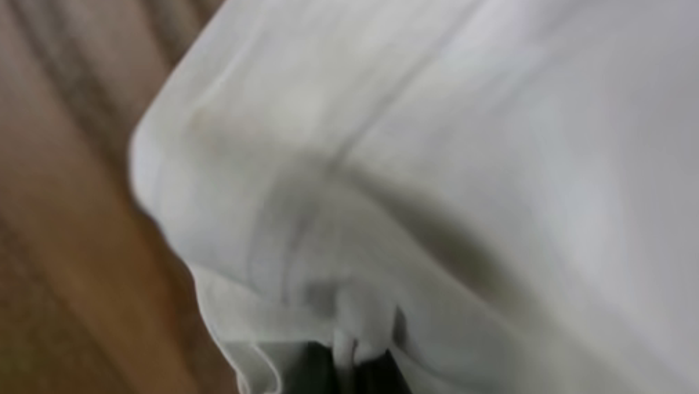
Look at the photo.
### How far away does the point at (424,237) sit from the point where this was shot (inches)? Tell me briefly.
About 3.3 inches from the camera.

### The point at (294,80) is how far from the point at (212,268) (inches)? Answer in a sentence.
They're about 1.6 inches apart.

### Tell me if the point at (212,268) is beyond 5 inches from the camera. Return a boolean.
false

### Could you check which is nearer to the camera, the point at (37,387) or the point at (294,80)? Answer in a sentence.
The point at (294,80) is nearer the lens.

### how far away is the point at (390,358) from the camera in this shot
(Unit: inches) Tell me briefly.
About 3.2 inches from the camera.

